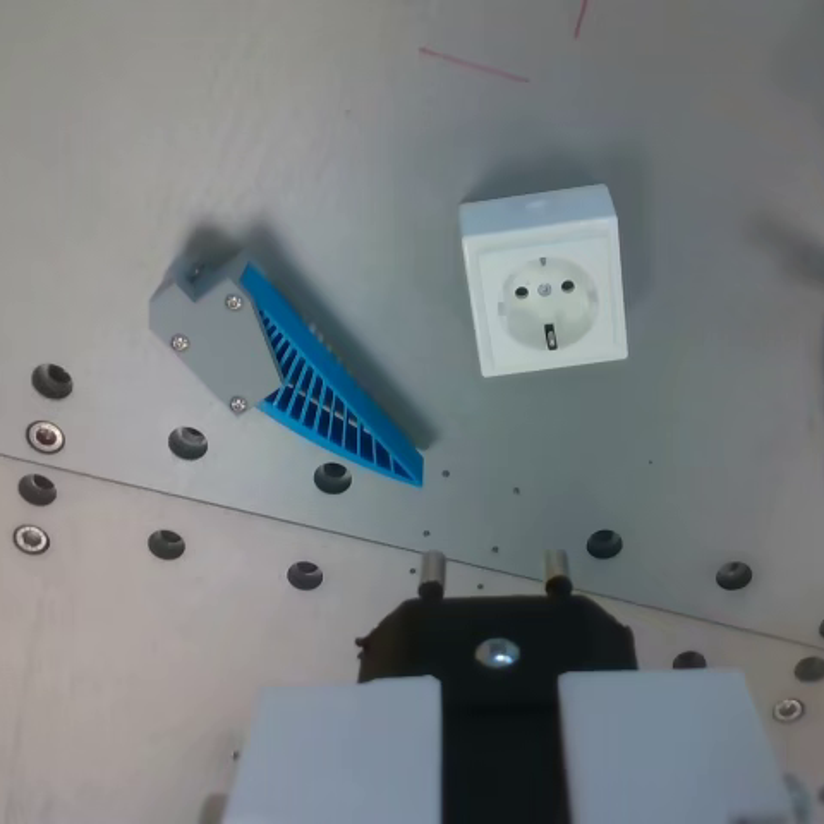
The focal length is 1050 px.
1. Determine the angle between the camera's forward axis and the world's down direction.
26°.
